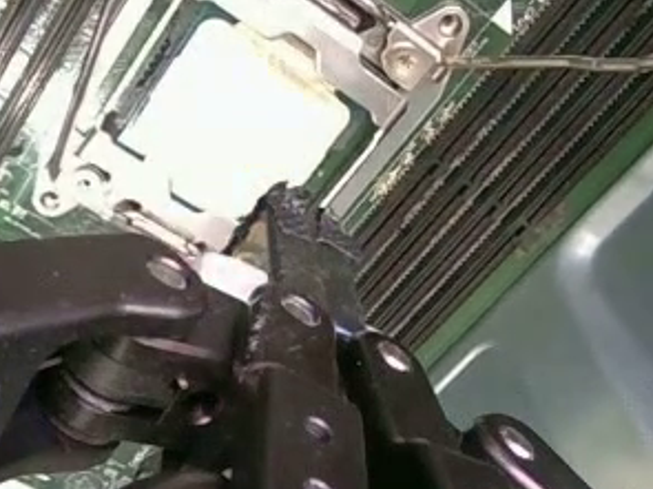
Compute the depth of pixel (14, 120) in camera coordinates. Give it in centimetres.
21.4 cm
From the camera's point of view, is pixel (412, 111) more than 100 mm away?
Yes
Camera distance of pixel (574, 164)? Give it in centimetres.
23.3 cm
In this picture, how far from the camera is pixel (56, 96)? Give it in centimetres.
21.2 cm
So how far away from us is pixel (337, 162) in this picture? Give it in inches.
8.8 in
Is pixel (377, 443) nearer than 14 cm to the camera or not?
Yes
